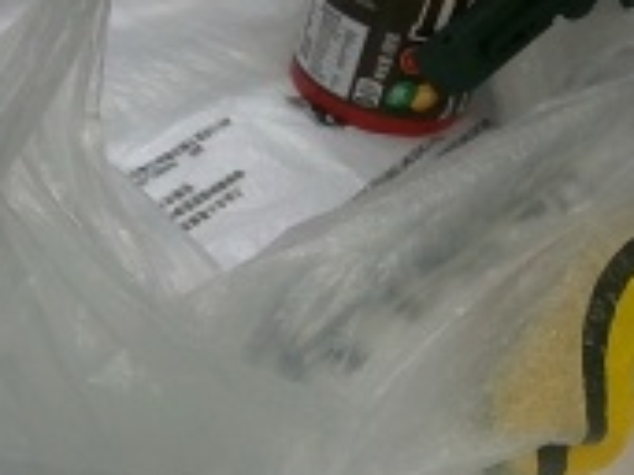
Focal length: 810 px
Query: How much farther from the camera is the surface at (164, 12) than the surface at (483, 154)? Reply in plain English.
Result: It's 12.0 centimetres deeper.
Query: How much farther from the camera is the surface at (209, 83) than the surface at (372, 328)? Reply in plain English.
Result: It's 11.8 centimetres deeper.
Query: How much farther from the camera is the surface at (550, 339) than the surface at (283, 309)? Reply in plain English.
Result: It's 2.8 centimetres deeper.
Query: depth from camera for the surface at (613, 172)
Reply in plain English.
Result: About 21.9 centimetres.
